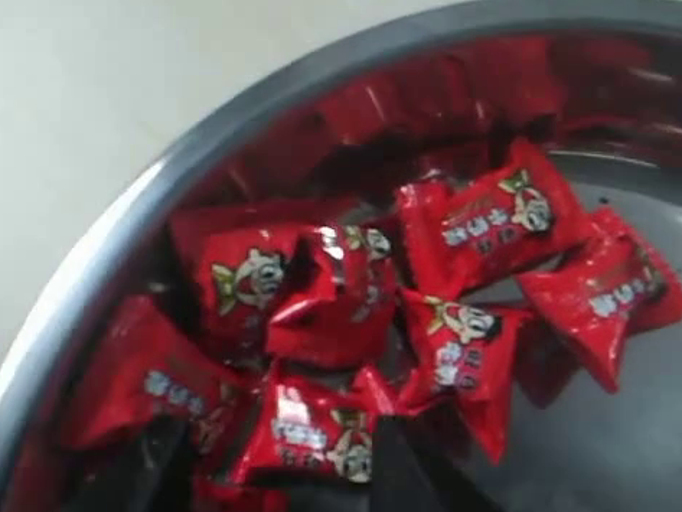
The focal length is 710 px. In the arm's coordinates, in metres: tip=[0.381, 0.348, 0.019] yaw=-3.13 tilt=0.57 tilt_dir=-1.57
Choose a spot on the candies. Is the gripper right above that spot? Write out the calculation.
Candies: at (465, 232)
Spot straight below the gripper: (284, 461)
Error right in the picture ~ 0.039 m
Error up in the picture ~ 0.049 m
Picture right, in the arm's axes = (cos(yaw), sin(yaw)) = (cos(-3.13), sin(-3.13)) = (-1.000, -0.012)
Picture up, in the arm's axes = (-sin(yaw), cos(yaw)) = (0.012, -1.000)
Move = error right * picture right + error up * picture up = 0.039 * (-1.000, -0.012) + 0.049 * (0.012, -1.000) = (-0.038, -0.049) m
Target = tip + move = (0.381, 0.348) + (-0.038, -0.049) = (0.343, 0.299) m
Distance to move = sqrt((-0.038)**2 + (-0.049)**2) = 0.062 m
Lined up (within 0.02 m)? 0.062 >= 0.02, so no
